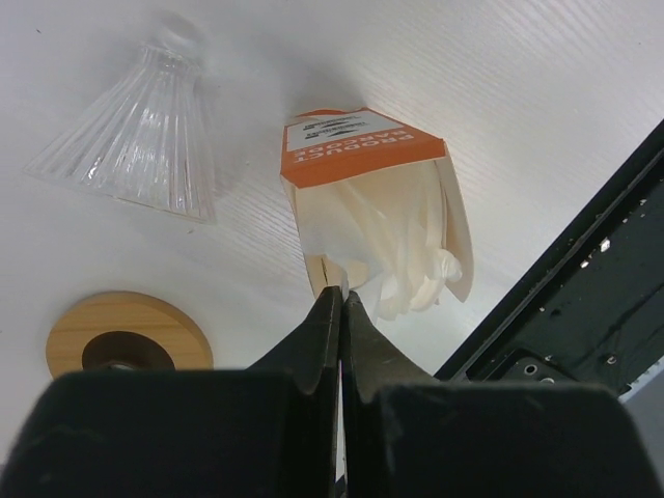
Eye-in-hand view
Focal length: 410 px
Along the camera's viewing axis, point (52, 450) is 3.0 centimetres out.
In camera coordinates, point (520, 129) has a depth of 25.0 centimetres.
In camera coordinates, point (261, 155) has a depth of 25.3 centimetres.
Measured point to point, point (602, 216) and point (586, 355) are 11.6 centimetres apart.
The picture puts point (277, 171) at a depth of 25.7 centimetres.
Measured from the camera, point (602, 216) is 27.7 centimetres away.
